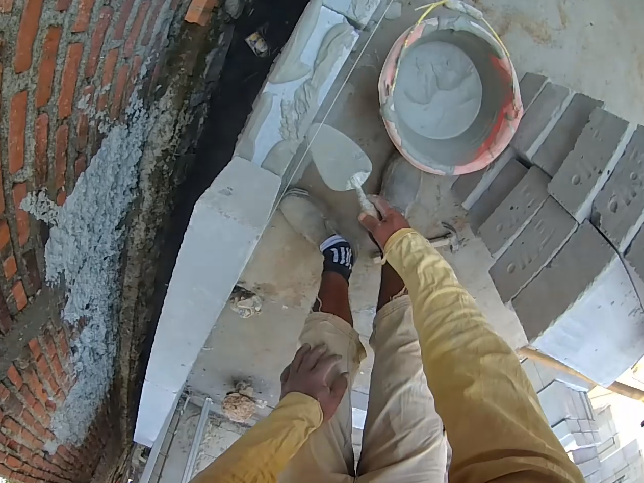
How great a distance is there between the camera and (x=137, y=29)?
20.41 inches

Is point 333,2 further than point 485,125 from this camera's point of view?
No

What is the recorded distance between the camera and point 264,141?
53.5 cm

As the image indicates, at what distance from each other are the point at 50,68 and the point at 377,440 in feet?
2.88

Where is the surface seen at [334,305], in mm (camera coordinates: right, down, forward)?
(29, 139, 677)

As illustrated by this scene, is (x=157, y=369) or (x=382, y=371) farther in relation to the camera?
(x=157, y=369)

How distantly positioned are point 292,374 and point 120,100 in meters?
0.78

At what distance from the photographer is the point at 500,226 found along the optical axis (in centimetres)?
56.4

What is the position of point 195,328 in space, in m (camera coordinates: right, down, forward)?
(-0.230, 0.162, 0.528)

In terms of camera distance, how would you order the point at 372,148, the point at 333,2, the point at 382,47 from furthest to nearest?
1. the point at 372,148
2. the point at 382,47
3. the point at 333,2

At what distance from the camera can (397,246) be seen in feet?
1.66

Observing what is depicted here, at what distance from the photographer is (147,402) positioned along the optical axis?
0.76m

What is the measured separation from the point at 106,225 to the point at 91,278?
0.745 ft

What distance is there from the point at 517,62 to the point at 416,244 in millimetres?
581

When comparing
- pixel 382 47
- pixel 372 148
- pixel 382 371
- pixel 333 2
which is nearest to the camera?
pixel 333 2

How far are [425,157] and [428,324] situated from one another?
32.3cm

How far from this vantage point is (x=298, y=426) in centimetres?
42.4

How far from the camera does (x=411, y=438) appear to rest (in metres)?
0.44

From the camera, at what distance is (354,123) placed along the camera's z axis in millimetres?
694

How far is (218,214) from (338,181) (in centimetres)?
27.5

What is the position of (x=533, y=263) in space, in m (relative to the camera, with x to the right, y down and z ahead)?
(0.370, 0.038, 0.453)

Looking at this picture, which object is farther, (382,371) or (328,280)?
(328,280)

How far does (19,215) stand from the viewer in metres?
0.41
